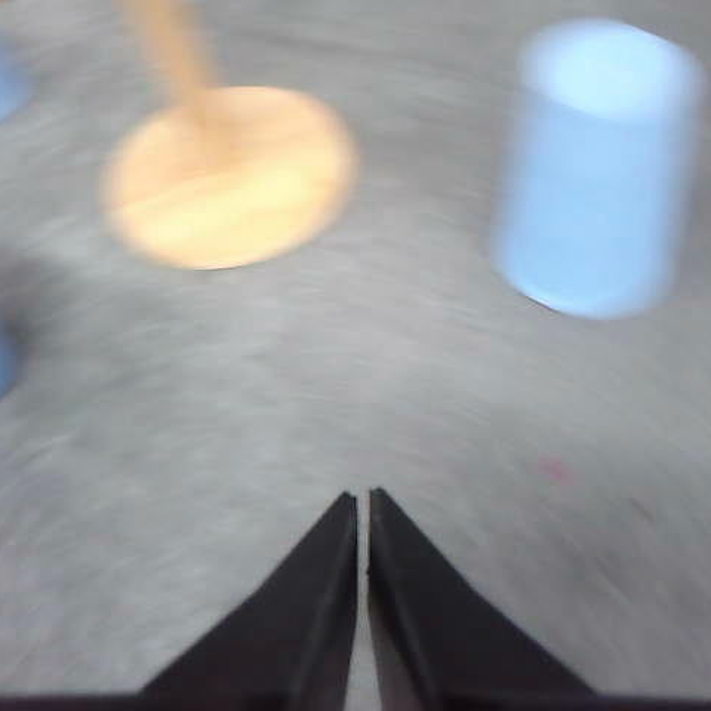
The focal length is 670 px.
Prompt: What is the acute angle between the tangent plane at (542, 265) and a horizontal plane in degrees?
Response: 82

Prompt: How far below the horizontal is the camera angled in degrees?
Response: 57

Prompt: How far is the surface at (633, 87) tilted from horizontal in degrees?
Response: 2

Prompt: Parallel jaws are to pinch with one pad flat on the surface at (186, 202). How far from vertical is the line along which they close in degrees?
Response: 4

